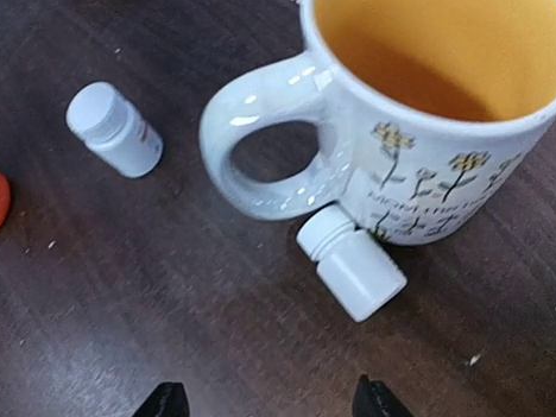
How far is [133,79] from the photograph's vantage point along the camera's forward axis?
0.859ft

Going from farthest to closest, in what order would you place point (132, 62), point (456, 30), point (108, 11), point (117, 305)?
point (108, 11), point (132, 62), point (117, 305), point (456, 30)

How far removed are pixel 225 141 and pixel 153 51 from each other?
0.19 metres

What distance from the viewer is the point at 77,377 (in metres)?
0.20

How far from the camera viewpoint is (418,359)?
0.18 metres

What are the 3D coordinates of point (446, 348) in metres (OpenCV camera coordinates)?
(0.082, 0.069, 0.178)

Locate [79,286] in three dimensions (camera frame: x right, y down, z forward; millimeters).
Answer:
(-118, 48, 217)

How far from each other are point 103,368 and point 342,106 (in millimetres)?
189

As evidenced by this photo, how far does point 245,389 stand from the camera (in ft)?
0.61

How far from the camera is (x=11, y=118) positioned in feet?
0.90

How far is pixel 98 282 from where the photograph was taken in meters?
0.22

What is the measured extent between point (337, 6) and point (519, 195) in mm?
149

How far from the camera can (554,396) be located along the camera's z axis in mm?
159

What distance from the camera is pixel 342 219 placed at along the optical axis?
0.18 metres

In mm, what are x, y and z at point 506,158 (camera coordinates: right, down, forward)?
(65, -13, 101)

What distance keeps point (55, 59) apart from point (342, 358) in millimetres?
309

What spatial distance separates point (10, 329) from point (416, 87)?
0.906ft

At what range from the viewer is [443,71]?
162 millimetres

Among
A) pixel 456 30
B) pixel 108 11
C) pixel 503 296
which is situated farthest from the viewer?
pixel 108 11

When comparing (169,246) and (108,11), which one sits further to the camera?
(108,11)

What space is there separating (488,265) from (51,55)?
0.35 meters

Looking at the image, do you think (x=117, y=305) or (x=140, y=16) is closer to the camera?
(x=117, y=305)
